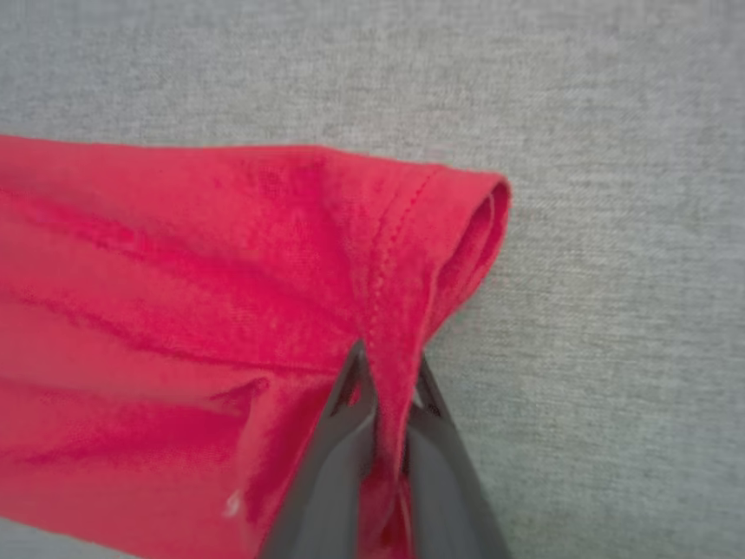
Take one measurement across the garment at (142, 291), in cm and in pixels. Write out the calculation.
Real size ≈ 12.5 cm
Edges: (105, 544), (164, 149)
Apparent size = √((164 − 105)² + (544 − 149)²) = 399 px
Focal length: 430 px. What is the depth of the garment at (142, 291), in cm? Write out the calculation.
Distance from the camera = focal length × real size ÷ apparent size = 430 × 12.5 ÷ 399 = 13.5 cm
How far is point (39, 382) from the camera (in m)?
0.136
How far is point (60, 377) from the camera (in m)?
0.132
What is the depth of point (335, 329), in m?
0.113
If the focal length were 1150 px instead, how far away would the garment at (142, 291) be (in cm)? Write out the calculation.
Distance from the camera = focal length × real size ÷ apparent size = 1150 × 12.5 ÷ 399 = 36.0 cm
